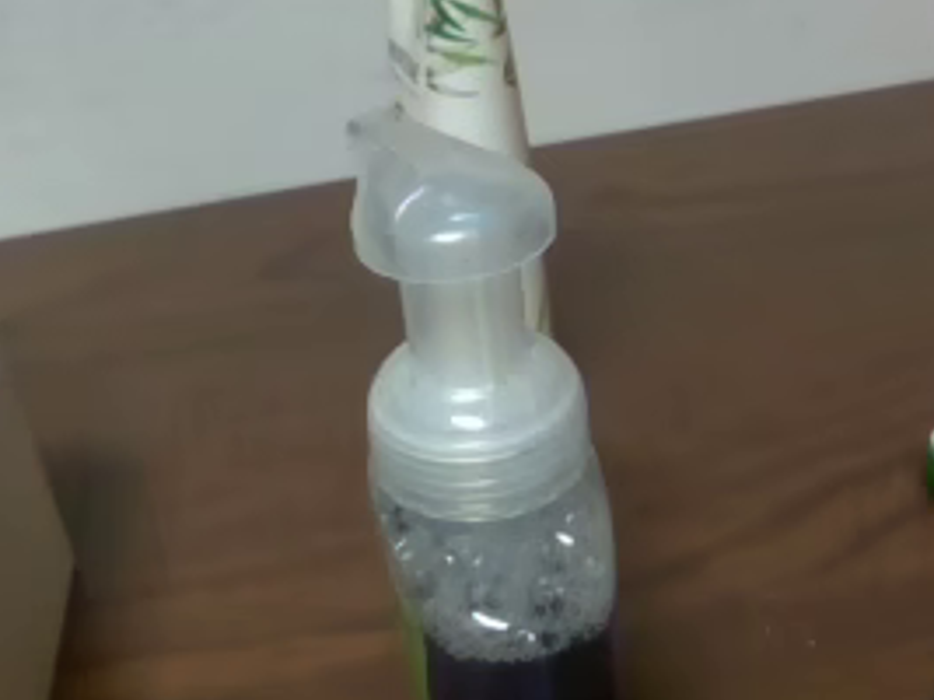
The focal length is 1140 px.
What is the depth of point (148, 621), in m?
0.353
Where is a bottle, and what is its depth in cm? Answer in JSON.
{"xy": [480, 442], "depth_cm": 19.3}
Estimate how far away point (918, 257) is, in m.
0.475
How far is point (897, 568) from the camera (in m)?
0.329
